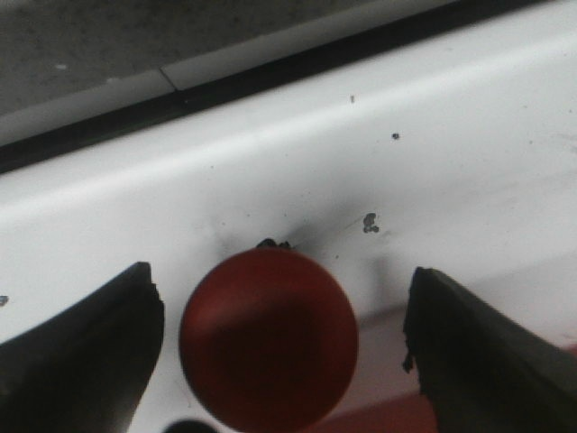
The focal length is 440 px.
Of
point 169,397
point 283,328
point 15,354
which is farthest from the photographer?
point 169,397

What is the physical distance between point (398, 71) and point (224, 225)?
0.093 m

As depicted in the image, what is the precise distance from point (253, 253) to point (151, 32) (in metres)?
0.058

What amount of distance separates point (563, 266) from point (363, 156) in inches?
3.25

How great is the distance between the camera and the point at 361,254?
0.168 meters

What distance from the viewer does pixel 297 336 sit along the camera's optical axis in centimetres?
9.1

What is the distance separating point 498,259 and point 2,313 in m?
0.190

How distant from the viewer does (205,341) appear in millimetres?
93

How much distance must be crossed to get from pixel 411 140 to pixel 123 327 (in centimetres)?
12.6

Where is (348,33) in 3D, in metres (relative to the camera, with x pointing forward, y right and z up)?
(0.172, 0.023, 0.063)

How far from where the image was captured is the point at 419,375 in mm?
106

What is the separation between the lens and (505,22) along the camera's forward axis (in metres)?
0.179

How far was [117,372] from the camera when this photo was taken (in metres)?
0.089

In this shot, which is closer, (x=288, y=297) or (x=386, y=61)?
(x=288, y=297)

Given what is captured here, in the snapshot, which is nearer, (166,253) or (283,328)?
(283,328)

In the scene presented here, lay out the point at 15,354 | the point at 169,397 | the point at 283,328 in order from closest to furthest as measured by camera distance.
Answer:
the point at 15,354 → the point at 283,328 → the point at 169,397

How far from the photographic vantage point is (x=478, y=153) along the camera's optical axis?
6.76 inches

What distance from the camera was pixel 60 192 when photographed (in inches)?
7.03

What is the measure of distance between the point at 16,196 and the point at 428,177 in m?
0.164

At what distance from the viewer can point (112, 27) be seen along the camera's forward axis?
3.94 inches

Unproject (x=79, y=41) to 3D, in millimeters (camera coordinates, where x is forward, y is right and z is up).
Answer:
(102, -48, 35)

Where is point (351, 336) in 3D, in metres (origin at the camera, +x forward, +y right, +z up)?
(0.093, 0.013, -0.029)

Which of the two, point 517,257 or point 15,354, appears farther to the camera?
point 517,257
